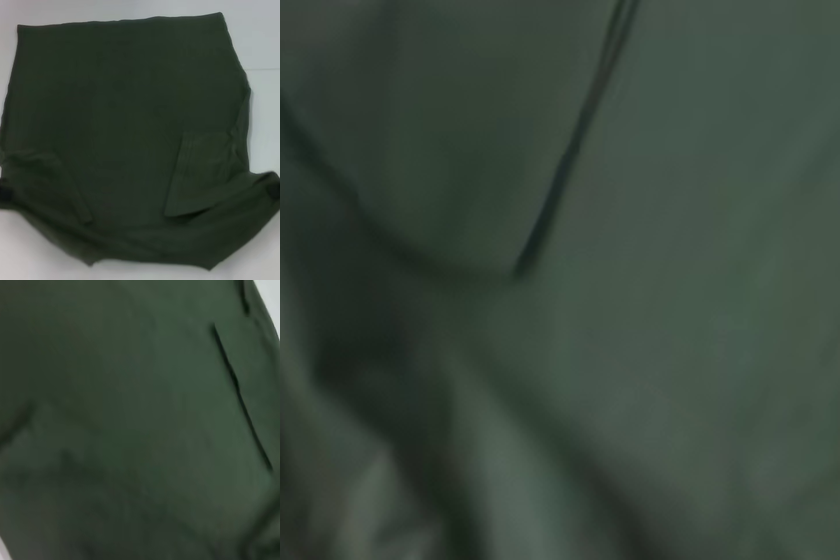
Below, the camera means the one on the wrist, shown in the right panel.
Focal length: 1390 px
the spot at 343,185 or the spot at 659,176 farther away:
spot at 343,185
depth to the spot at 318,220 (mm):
495
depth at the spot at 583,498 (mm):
360
